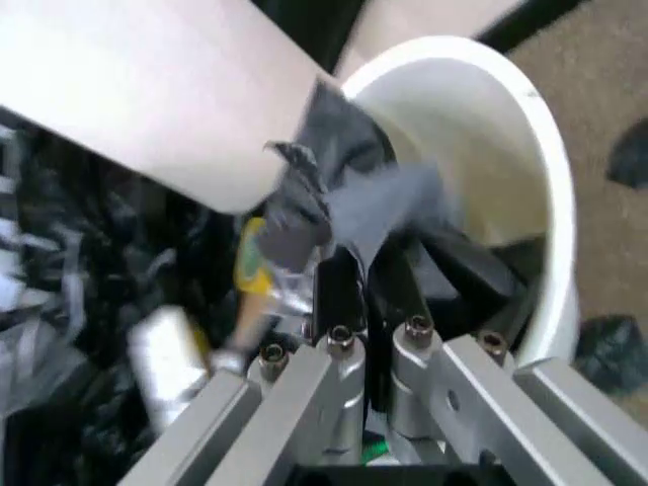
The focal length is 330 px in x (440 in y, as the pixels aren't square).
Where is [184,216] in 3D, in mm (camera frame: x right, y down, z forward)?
(-311, -48, 756)

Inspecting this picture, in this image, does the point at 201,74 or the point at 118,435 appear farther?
the point at 118,435

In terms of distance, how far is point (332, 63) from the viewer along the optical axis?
0.423 m

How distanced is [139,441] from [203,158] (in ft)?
1.571

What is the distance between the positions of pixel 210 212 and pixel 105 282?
247 millimetres

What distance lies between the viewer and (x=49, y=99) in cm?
54.2

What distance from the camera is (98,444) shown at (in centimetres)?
67.2

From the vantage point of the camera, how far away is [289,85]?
0.533m

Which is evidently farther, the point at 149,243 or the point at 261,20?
the point at 149,243

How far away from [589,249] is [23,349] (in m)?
0.907

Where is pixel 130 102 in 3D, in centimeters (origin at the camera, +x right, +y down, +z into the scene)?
(-32.1, -17.8, 55.3)

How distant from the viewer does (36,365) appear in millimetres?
603

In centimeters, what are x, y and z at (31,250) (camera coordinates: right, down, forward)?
(-60.8, 1.1, 68.9)

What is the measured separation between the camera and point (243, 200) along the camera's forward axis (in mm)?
785

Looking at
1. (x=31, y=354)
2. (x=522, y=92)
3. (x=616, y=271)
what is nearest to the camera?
(x=522, y=92)

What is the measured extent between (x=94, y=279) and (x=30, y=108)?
24.9 cm

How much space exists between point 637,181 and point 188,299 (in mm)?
752

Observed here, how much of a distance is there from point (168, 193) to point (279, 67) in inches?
14.83

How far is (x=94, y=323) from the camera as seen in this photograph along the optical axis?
25.60 inches

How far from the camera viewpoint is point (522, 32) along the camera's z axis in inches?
18.18

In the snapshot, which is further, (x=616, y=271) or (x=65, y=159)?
(x=65, y=159)

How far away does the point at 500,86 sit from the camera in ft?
0.703

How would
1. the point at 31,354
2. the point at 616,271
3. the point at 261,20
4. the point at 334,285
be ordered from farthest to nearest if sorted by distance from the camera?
1. the point at 31,354
2. the point at 261,20
3. the point at 616,271
4. the point at 334,285
